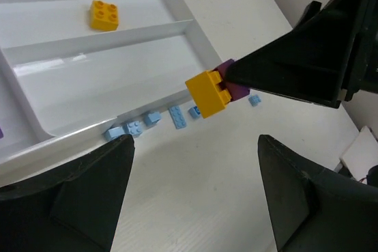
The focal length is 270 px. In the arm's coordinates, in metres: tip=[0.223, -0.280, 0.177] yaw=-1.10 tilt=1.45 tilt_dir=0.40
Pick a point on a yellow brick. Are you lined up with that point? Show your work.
Yellow brick: pixel (208, 93)
Where the gripper would land, going straight down: (115, 199)
Gap right in the image ≈ 0.019 m
Gap up in the image ≈ 0.050 m
Image right, in the arm's axes = (cos(yaw), sin(yaw)) = (cos(-1.10), sin(-1.10)) = (0.454, -0.891)
Image up, in the arm's axes = (-sin(yaw), cos(yaw)) = (0.891, 0.454)
Move = gap right × image right + gap up × image up = 0.019 × (0.454, -0.891) + 0.050 × (0.891, 0.454) = (0.053, 0.006) m
Goal = tip + move = (0.223, -0.280) + (0.053, 0.006) = (0.276, -0.274) m
Length of the move = √(0.053² + 0.006²) = 0.053 m
Lined up (within 0.02 m)? 0.053 ≥ 0.02, so no
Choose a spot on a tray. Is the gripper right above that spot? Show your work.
Tray: pixel (92, 80)
Where the gripper would land, going straight down: (115, 199)
Gap right in the image ≈ -0.051 m
Gap up in the image ≈ 0.131 m
Image right, in the arm's axes = (cos(yaw), sin(yaw)) = (cos(-1.10), sin(-1.10)) = (0.454, -0.891)
Image up, in the arm's axes = (-sin(yaw), cos(yaw)) = (0.891, 0.454)
Move = gap right × image right + gap up × image up = -0.051 × (0.454, -0.891) + 0.131 × (0.891, 0.454) = (0.094, 0.105) m
Goal = tip + move = (0.223, -0.280) + (0.094, 0.105) = (0.317, -0.175) m
Length of the move = √(0.094² + 0.105²) = 0.141 m
Lined up (within 0.02 m)? 0.141 ≥ 0.02, so no
